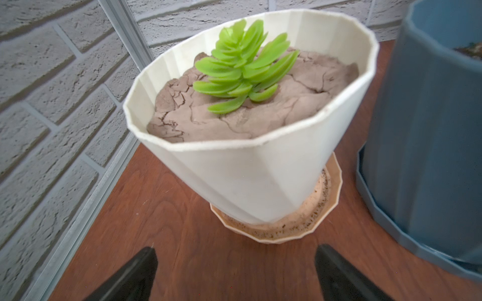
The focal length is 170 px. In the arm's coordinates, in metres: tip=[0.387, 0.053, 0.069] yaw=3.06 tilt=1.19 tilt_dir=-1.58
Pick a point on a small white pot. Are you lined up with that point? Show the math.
Small white pot: at (255, 177)
Spot straight below the gripper: (251, 272)
Error right in the image ≈ 0.016 m
Error up in the image ≈ 0.016 m
Image right, in the arm's axes = (cos(yaw), sin(yaw)) = (cos(3.06), sin(3.06)) = (-0.997, 0.082)
Image up, in the arm's axes = (-sin(yaw), cos(yaw)) = (-0.082, -0.997)
Move = error right · image right + error up · image up = 0.016 · (-0.997, 0.082) + 0.016 · (-0.082, -0.997) = (-0.017, -0.015) m
Goal = tip + move = (0.387, 0.053) + (-0.017, -0.015) = (0.370, 0.038) m
Distance to move = √((-0.017)² + (-0.015)²) = 0.023 m
Lined up (within 0.02 m)? 0.023 ≥ 0.02, so no
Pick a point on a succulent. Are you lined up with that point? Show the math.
Succulent: at (241, 77)
Spot straight below the gripper: (251, 272)
Error right in the image ≈ 0.013 m (measured parallel to the ground, though from here the point appears left of the landing spot)
Error up in the image ≈ 0.073 m
Image right, in the arm's axes = (cos(yaw), sin(yaw)) = (cos(3.06), sin(3.06)) = (-0.997, 0.082)
Image up, in the arm's axes = (-sin(yaw), cos(yaw)) = (-0.082, -0.997)
Move = error right · image right + error up · image up = 0.013 · (-0.997, 0.082) + 0.073 · (-0.082, -0.997) = (-0.019, -0.072) m
Goal = tip + move = (0.387, 0.053) + (-0.019, -0.072) = (0.368, -0.019) m
Distance to move = √((-0.019)² + (-0.072)²) = 0.074 m
Lined up (within 0.02 m)? 0.074 ≥ 0.02, so no
